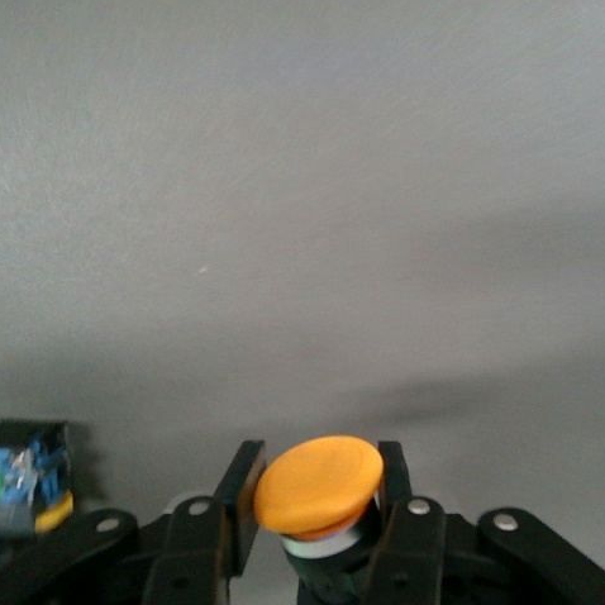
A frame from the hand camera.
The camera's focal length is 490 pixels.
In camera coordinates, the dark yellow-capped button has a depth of 5.3 inches.
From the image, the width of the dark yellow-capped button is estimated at 1.5 inches.
